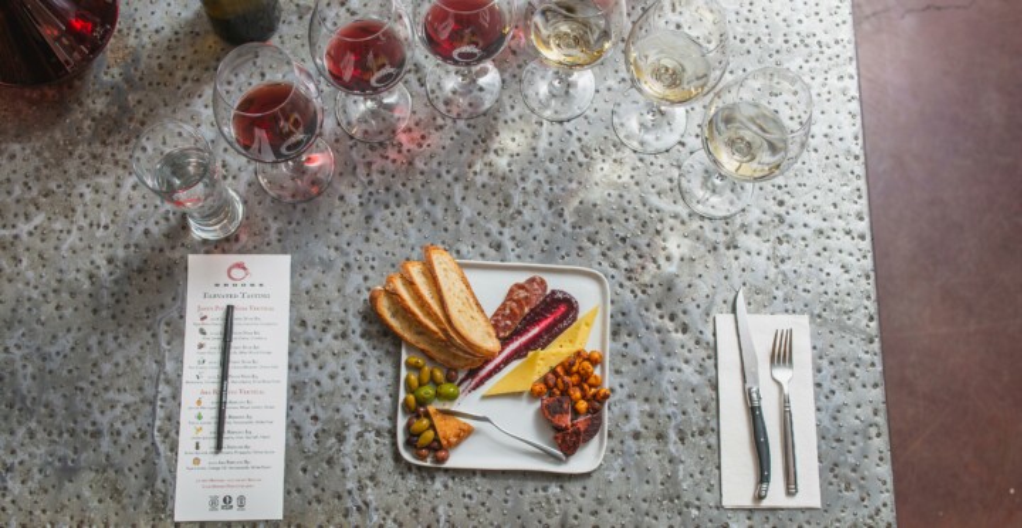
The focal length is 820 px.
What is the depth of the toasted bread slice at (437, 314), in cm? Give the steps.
Edges: (405, 260), (465, 356)
Real span: about 14.5 cm
Span in pixels = sqrt((465 - 405)^2 + (356 - 260)^2) = 113 px
Depth = focal length * real span / span in pixels = 820 * 14.5 / 113 = 105.2 cm
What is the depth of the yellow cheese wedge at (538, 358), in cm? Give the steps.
Edges: (485, 396), (600, 308)
Real span: about 19.0 cm
Span in pixels = sqrt((600 - 485)^2 + (396 - 308)^2) = 145 px
Depth = focal length * real span / span in pixels = 820 * 19.0 / 145 = 107.4 cm
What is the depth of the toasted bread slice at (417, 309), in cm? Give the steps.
Edges: (389, 275), (442, 340)
Real span: about 10.8 cm
Span in pixels = sqrt((442 - 389)^2 + (340 - 275)^2) = 84 px
Depth = focal length * real span / span in pixels = 820 * 10.8 / 84 = 105.4 cm
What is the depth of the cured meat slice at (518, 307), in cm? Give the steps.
Edges: (545, 279), (495, 333)
Real span: about 9.7 cm
Span in pixels = sqrt((545 - 495)^2 + (333 - 279)^2) = 74 px
Depth = focal length * real span / span in pixels = 820 * 9.7 / 74 = 107.5 cm
